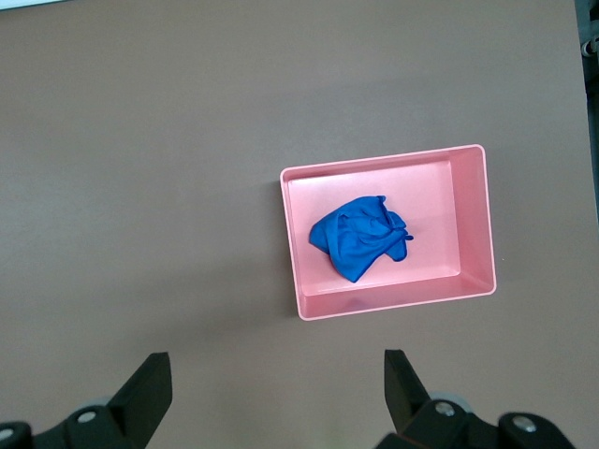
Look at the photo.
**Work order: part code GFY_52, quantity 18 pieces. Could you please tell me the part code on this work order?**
The part code is GFY_52.

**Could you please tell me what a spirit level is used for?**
A spirit level is used to check whether a surface is perfectly horizontal or vertical.

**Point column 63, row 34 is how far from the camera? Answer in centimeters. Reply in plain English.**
Maybe 62.2 cm.

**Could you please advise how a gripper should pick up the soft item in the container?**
Pinch a raised fold gently.

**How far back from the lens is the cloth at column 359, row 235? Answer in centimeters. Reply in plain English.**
About 64.0 cm from the camera.

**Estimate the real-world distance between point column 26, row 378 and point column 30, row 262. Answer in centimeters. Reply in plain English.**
Just about 22.0 cm.

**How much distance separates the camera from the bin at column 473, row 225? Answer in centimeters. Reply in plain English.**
62.7 cm, roughly.

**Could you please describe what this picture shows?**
A crumpled blue cloth lies in a pink rectangular tray on a plain grey surface, with black gripper parts visible along the bottom edge.

